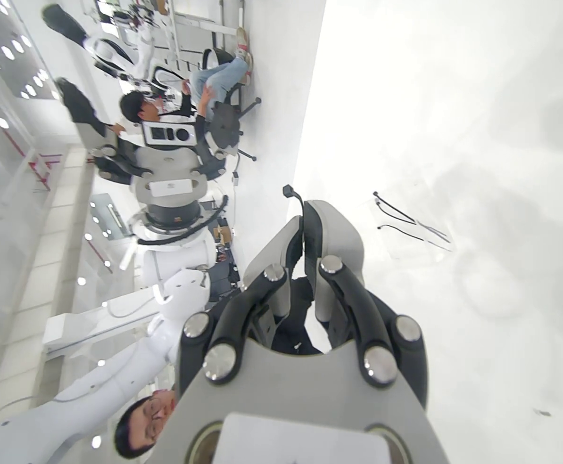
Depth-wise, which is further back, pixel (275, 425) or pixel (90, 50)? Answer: pixel (90, 50)
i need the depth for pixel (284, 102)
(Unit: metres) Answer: 1.6
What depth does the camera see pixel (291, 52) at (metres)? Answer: 1.4
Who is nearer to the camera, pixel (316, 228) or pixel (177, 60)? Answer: pixel (316, 228)
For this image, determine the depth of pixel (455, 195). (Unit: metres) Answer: 0.2
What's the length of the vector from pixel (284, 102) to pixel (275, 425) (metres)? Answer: 1.9
